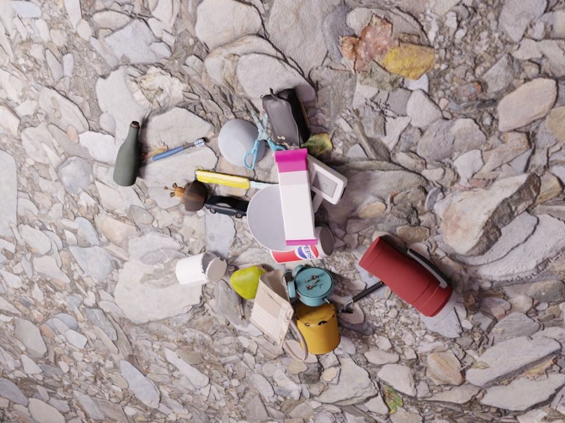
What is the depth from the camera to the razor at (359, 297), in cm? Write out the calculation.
Opposite edges: (343, 313), (380, 281)
Physical size across the line of sight ≈ 11.4 cm
Size in pixels = √((380 − 343)² + (313 − 281)²) = 49 px
Focal length ≈ 540 px
Depth = focal length × physical size ÷ size in pixels = 540 × 11.4 ÷ 49 = 125.6 cm
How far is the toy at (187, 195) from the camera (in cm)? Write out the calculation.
Opposite edges: (164, 189), (207, 189)
Physical size across the line of sight ≈ 10.0 cm
Size in pixels = 207 − 164 = 43 px
Depth = focal length × physical size ÷ size in pixels = 540 × 10.0 ÷ 43 = 125.6 cm
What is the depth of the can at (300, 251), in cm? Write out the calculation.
Opposite edges: (276, 262), (332, 233)
Physical size across the line of sight ≈ 13.9 cm
Size in pixels = √((332 − 276)² + (262 − 233)²) = 63 px
Depth = focal length × physical size ÷ size in pixels = 540 × 13.9 ÷ 63 = 119.1 cm
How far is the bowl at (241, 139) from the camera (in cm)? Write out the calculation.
Opposite edges: (241, 118), (241, 166)
Physical size across the line of sight ≈ 10.0 cm
Size in pixels = 166 − 118 = 48 px
Depth = focal length × physical size ÷ size in pixels = 540 × 10.0 ÷ 48 = 112.5 cm
